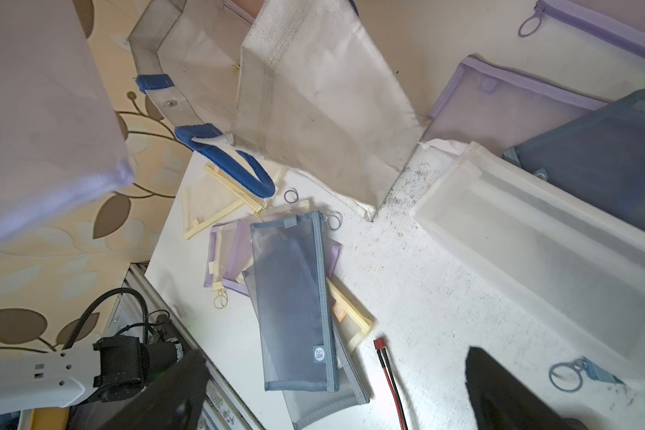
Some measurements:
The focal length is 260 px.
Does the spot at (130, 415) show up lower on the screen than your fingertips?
Yes.

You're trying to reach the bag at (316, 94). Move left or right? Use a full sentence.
Aligning the TCP with the bag at (316, 94) requires a shift to the left.

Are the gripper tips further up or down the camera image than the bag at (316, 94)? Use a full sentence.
In the camera image, the gripper tips appear further down.

